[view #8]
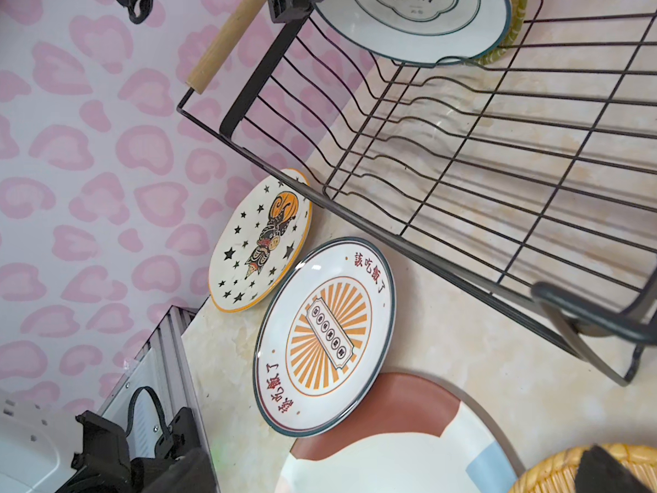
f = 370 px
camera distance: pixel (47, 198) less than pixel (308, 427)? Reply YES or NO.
NO
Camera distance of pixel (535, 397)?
approximately 9.4 inches
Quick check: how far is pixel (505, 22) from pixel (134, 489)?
approximately 22.1 inches
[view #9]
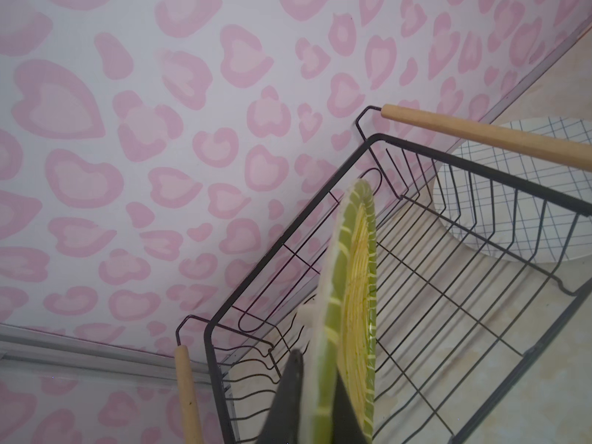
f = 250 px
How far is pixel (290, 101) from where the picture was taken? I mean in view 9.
approximately 13.7 inches
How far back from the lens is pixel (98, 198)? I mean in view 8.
approximately 23.9 inches
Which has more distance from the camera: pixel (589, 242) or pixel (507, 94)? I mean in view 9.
pixel (507, 94)
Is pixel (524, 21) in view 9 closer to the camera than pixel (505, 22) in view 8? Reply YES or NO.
NO
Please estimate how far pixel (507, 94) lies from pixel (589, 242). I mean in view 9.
approximately 13.2 inches
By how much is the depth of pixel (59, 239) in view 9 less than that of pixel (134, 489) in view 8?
2.7 inches
